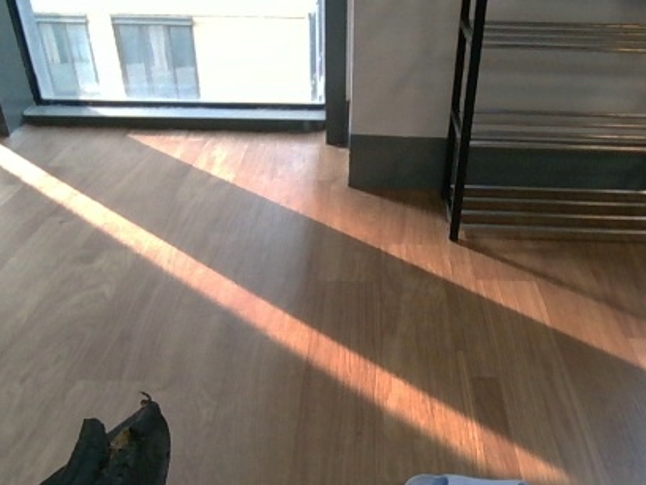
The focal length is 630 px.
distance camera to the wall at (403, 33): 1.21 m
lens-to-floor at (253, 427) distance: 0.76 m
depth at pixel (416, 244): 1.14 m
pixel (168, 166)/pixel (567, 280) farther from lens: pixel (168, 166)
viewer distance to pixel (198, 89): 1.80 m
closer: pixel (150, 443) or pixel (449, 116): pixel (150, 443)
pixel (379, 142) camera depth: 1.31 m
